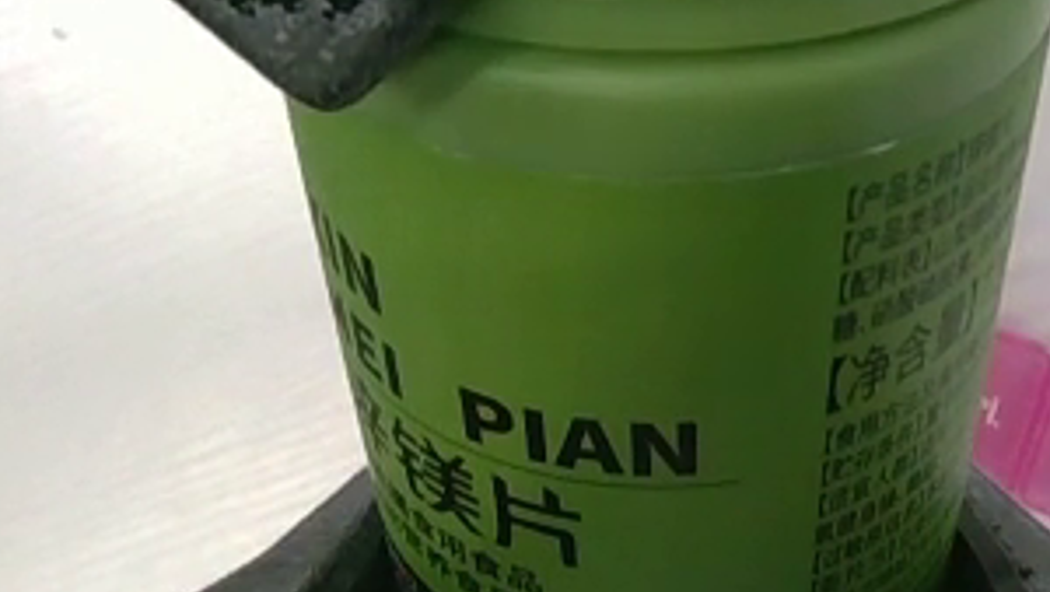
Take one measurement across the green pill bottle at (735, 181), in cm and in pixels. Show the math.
Physical size ≈ 4.3 cm
Opposite edges: (295, 114), (1008, 224)
Size in pixels = √((1008 − 295)² + (224 − 114)²) = 721 px
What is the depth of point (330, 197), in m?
0.08
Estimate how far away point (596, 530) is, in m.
0.09
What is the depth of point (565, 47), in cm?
6.6
